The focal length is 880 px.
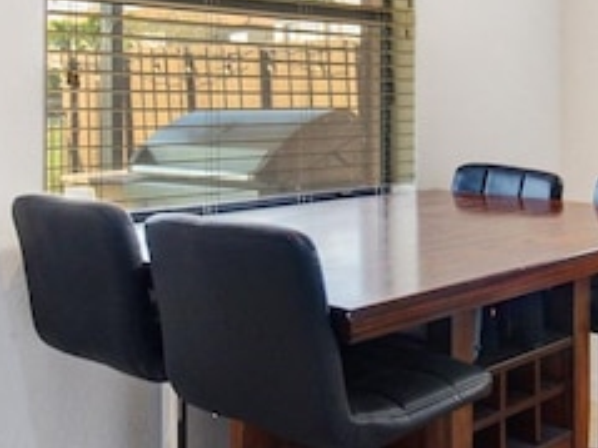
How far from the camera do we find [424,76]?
3128 millimetres

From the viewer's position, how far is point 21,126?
2176 mm

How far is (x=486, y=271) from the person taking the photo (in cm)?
157

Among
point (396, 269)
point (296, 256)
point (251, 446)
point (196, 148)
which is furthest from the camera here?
point (196, 148)

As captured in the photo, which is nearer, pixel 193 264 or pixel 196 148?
pixel 193 264

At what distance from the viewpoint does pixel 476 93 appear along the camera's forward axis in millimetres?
3317

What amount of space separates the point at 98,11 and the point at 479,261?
1.24 meters

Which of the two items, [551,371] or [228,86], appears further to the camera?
[228,86]

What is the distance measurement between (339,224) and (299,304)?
0.95 m

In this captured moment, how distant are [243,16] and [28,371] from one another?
1142 mm

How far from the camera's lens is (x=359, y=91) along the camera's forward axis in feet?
9.83

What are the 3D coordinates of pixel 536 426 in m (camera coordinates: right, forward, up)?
(0.56, 2.05, -0.47)

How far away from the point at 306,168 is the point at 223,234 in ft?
4.82

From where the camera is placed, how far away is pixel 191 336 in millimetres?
1546

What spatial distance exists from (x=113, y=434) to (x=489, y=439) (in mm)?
996

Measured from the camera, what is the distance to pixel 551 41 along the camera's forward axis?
3610mm

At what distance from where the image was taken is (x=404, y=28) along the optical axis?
10.1 feet

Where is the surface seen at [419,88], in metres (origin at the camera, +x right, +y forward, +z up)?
(0.44, 3.12, 0.49)

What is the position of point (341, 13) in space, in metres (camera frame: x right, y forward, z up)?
(0.14, 2.89, 0.70)

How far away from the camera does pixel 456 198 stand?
109 inches

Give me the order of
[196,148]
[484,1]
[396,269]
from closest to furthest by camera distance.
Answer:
[396,269]
[196,148]
[484,1]

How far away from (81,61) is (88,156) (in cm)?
24

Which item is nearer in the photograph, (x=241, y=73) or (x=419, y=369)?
(x=419, y=369)
